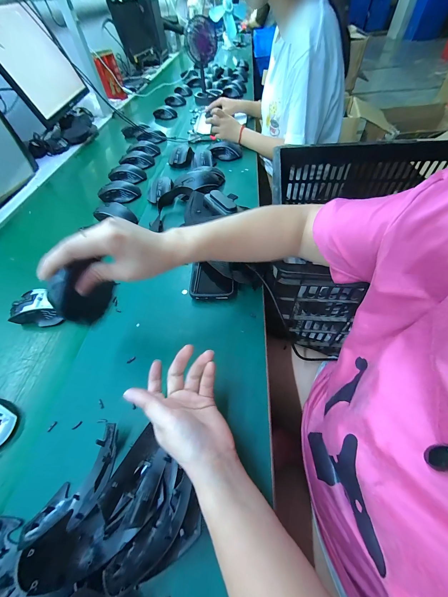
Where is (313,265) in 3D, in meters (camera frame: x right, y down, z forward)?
(0.136, -0.050, 0.344)

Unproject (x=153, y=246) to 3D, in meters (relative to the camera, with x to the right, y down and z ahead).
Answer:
(-0.076, -0.056, 0.243)

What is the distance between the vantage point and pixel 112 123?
1.104 metres

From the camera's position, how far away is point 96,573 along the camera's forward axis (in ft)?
0.654

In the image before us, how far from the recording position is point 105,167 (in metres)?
1.192

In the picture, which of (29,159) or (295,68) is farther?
(29,159)

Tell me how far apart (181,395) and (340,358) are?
227 mm

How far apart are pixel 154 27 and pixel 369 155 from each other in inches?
89.14

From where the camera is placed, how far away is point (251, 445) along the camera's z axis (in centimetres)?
30.6

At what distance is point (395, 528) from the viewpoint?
0.157 meters

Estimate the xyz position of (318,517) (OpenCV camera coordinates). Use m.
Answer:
(0.134, 0.309, 0.318)

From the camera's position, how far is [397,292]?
0.720 ft

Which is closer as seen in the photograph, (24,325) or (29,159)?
(24,325)

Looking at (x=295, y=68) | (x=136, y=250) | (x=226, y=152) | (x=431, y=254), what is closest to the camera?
(x=431, y=254)

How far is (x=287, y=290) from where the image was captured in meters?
0.426

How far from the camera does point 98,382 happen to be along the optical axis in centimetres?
33.7

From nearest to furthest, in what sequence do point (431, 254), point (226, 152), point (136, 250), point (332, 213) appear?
point (431, 254)
point (136, 250)
point (332, 213)
point (226, 152)

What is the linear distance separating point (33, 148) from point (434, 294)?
51.50 inches

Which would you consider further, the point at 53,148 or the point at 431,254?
the point at 53,148

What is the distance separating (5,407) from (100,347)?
13.7 cm

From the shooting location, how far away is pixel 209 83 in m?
1.257

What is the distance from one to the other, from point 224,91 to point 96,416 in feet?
4.756

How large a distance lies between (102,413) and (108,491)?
10.0 centimetres
